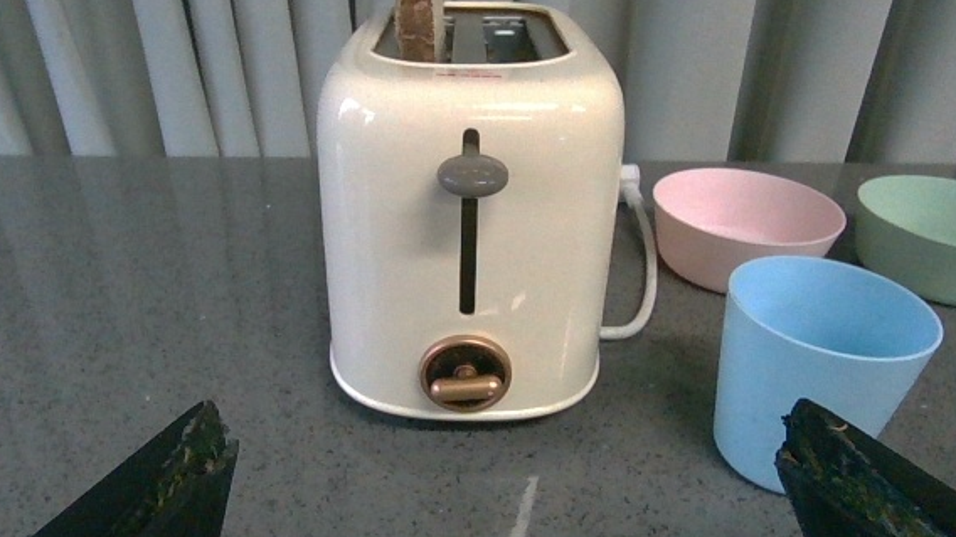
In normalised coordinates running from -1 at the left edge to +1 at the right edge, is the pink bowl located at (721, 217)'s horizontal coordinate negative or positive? positive
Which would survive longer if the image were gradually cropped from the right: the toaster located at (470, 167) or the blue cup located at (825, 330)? the toaster
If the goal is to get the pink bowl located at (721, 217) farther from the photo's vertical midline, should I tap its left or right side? left
